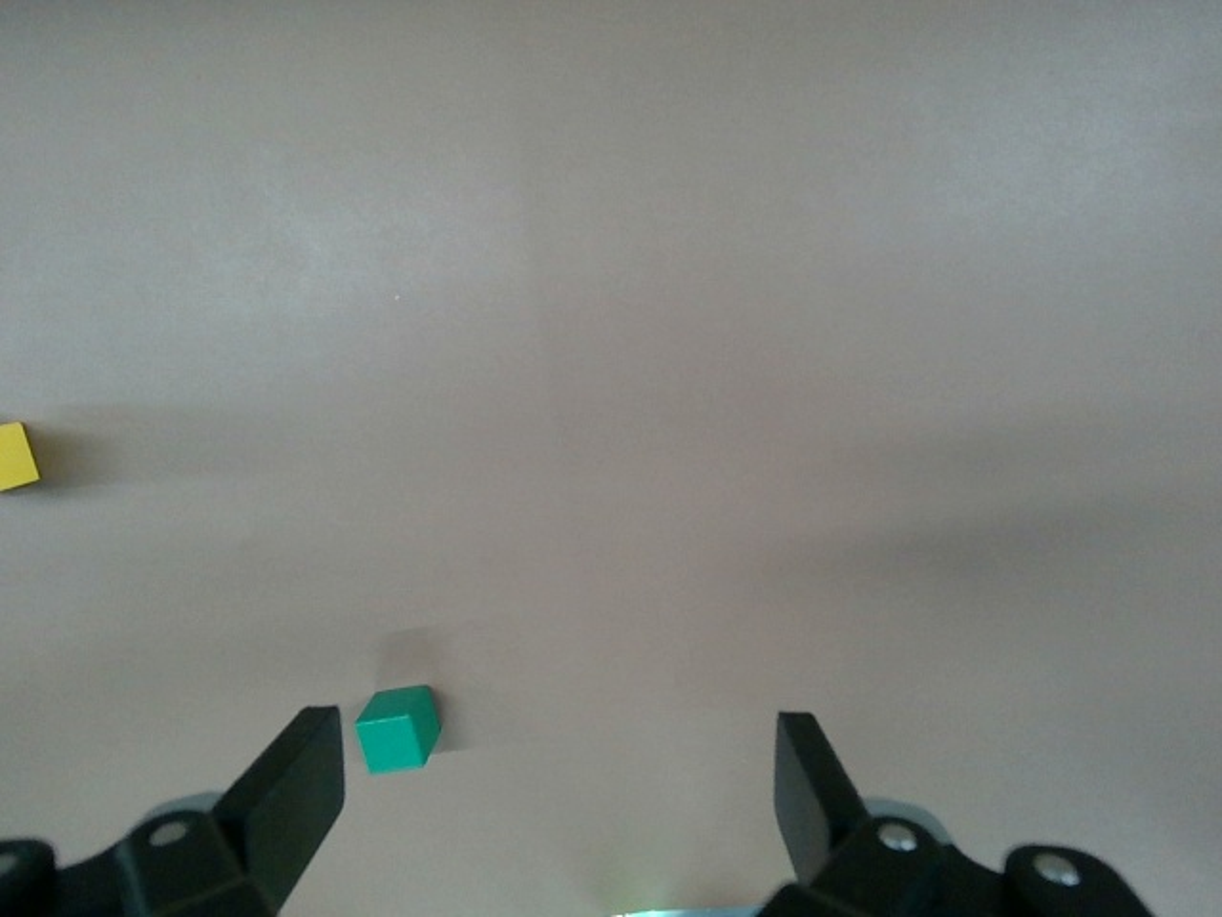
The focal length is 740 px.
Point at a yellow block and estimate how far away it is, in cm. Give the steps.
Pixel: (20, 469)
Edge pixels: (20, 423), (20, 486)
Apparent span = 486 − 423 = 63 px
True span ≈ 5.2 cm
Distance = focal length × true span ÷ apparent span = 740 × 5.2 ÷ 63 = 61.1 cm
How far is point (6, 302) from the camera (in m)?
0.585
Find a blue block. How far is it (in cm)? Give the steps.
Pixel: (396, 725)
Edge pixels: (390, 690), (406, 768)
Apparent span = √((406 − 390)² + (768 − 690)²) = 80 px
True span ≈ 6.7 cm
Distance = focal length × true span ÷ apparent span = 740 × 6.7 ÷ 80 = 62.0 cm
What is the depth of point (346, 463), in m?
0.601
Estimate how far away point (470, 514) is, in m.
0.606
